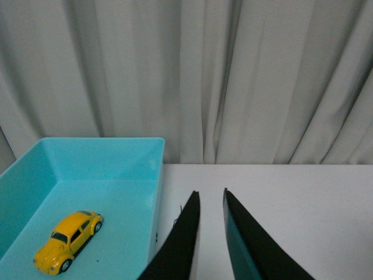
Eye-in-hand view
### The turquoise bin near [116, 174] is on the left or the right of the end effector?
left

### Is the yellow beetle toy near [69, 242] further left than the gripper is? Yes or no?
yes

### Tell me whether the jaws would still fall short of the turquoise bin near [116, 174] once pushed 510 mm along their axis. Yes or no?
no

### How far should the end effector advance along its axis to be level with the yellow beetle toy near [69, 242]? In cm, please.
approx. 13.4 cm

